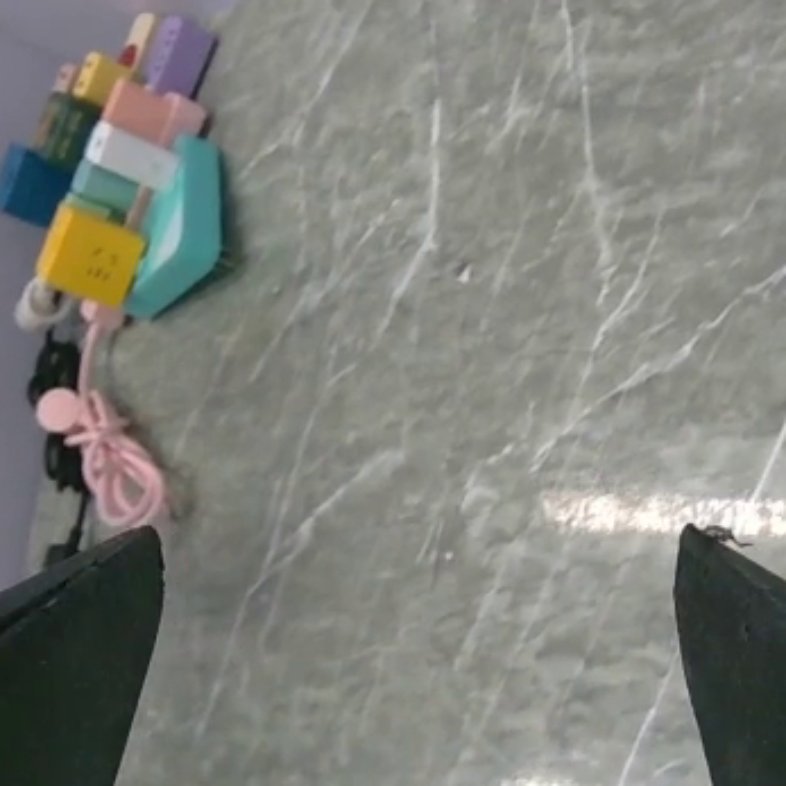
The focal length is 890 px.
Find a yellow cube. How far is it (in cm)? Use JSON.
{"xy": [89, 261], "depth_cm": 67.8}
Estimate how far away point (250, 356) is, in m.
0.637
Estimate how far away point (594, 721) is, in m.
0.404
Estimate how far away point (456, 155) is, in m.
0.535
